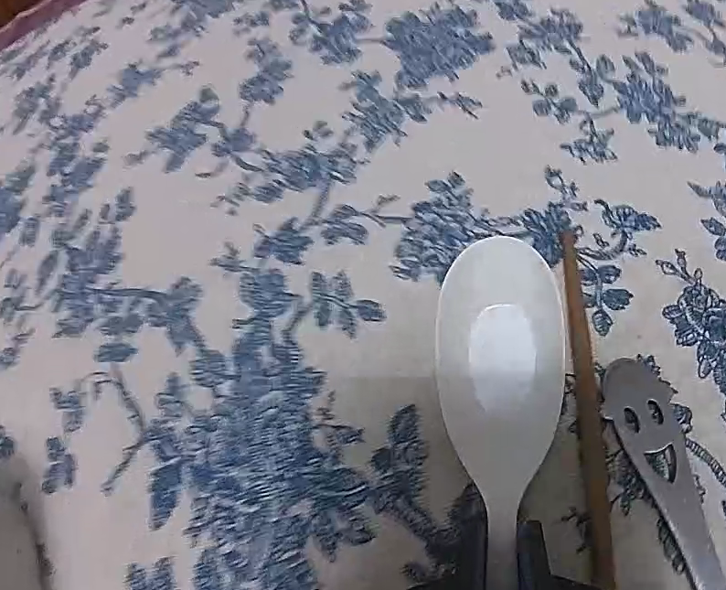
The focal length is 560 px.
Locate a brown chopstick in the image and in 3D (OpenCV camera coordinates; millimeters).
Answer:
(589,435), at (56, 35, 130)

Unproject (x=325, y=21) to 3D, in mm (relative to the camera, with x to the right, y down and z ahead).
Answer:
(-27, -143, 270)

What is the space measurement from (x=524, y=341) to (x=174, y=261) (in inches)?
4.85

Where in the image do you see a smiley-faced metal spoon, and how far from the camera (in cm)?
[650,435], 12.6 cm

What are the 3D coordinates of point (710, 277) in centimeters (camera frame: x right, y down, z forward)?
(10.6, -0.9, 15.0)

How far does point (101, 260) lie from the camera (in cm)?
20.2

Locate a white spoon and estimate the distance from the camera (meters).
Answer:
(499,362), 0.138 meters

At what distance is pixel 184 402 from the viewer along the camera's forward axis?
0.524ft

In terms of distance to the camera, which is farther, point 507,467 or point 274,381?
point 274,381

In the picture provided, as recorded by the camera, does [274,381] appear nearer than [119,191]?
Yes

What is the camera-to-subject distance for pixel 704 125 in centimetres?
18.8

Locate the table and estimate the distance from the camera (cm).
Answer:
(228, 143), 22.3 cm

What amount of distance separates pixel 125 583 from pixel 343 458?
7.3cm

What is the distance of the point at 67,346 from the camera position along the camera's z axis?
183mm

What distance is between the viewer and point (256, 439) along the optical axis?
0.148 m

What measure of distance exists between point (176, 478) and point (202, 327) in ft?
0.157

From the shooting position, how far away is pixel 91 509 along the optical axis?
0.483 ft

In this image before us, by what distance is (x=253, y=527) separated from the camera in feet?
0.441

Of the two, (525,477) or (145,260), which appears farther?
(145,260)

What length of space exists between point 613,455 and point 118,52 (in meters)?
0.348

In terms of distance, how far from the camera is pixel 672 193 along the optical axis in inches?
6.72
